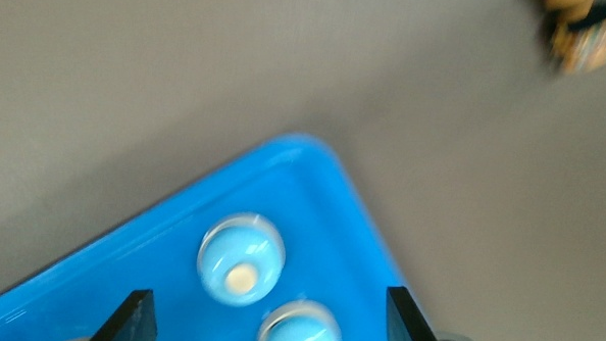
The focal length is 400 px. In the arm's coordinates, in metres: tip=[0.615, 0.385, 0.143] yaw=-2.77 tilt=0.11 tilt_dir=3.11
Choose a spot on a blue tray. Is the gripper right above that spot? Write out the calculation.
Blue tray: at (290, 181)
Spot straight below the gripper: (262, 200)
Gap right in the image ≈ 0.022 m
Gap up in the image ≈ 0.014 m
Image right, in the arm's axes = (cos(yaw), sin(yaw)) = (cos(-2.77), sin(-2.77)) = (-0.932, -0.363)
Image up, in the arm's axes = (-sin(yaw), cos(yaw)) = (0.363, -0.932)
Move = gap right × image right + gap up × image up = 0.022 × (-0.932, -0.363) + 0.014 × (0.363, -0.932) = (-0.015, -0.021) m
New position = tip + move = (0.615, 0.385) + (-0.015, -0.021) = (0.600, 0.364) m
Length of the move = √((-0.015)² + (-0.021)²) = 0.026 m
Lined up (within 0.02 m)? 0.026 ≥ 0.02, so no
